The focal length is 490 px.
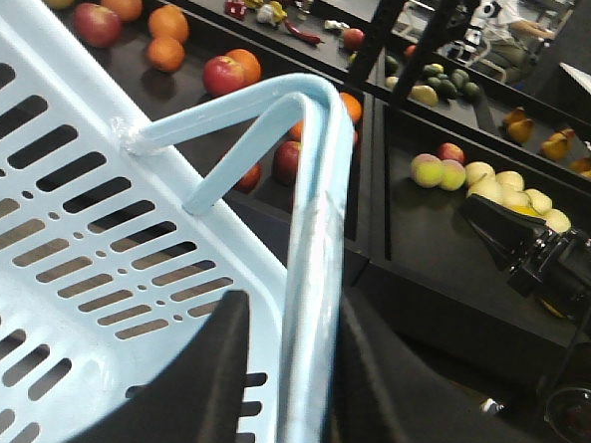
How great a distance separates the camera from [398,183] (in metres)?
1.108

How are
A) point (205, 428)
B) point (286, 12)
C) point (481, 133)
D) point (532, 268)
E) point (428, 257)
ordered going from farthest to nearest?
point (286, 12) > point (481, 133) > point (428, 257) > point (532, 268) > point (205, 428)

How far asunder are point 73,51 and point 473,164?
1.153 meters

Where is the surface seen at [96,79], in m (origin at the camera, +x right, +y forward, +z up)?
(-0.082, 0.201, 0.059)

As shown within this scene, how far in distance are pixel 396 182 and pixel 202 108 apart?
3.126 ft

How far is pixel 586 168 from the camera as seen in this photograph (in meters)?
1.554

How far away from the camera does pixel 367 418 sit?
8.1cm

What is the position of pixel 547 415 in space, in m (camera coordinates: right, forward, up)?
(0.235, 0.473, -0.181)

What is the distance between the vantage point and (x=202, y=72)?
1.056 metres

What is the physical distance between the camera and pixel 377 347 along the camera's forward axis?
9.1cm

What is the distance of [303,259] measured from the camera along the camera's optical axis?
116 mm

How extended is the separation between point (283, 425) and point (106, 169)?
172mm

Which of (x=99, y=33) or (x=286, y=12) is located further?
(x=286, y=12)

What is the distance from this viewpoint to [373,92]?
1.383 meters

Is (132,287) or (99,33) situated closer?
(132,287)

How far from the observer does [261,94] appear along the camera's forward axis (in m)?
0.175

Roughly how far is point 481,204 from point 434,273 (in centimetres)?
44.4

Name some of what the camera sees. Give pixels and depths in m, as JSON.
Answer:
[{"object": "basket handle", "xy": [314, 212], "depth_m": 0.120}]
